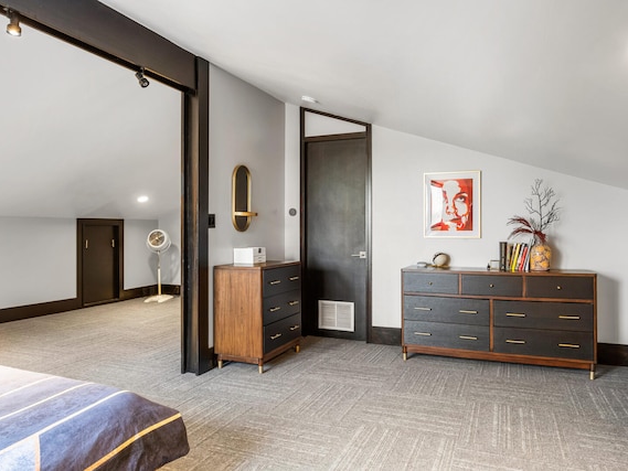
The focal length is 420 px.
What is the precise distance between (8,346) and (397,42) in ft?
15.9

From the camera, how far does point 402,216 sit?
14.7 feet

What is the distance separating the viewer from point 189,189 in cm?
368

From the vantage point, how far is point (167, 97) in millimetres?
4678

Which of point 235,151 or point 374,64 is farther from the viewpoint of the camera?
point 235,151

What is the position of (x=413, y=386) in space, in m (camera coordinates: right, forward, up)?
(0.78, 3.29, -1.19)

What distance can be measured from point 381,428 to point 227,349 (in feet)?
5.48

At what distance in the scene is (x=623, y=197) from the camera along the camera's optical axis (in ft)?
12.1

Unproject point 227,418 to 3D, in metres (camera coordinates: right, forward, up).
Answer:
(-0.56, 2.77, -1.19)

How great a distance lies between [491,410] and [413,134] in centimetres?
273

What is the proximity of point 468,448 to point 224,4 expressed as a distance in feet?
9.31

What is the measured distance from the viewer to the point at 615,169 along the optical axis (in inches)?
119

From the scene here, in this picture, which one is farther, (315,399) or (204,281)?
(204,281)

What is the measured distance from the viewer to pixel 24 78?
3556mm

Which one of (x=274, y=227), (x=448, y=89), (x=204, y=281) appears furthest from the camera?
(x=274, y=227)

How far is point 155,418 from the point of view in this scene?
178 cm

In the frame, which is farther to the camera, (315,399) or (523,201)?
(523,201)

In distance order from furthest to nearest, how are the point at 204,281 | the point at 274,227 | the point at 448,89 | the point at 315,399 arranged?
the point at 274,227 → the point at 204,281 → the point at 315,399 → the point at 448,89

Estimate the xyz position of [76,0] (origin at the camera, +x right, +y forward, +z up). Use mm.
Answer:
(-1409, 2566, 1398)

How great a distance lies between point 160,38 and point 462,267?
332cm

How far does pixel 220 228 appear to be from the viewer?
3.92 meters

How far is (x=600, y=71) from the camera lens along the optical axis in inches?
63.1

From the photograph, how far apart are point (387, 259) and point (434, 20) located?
304 centimetres
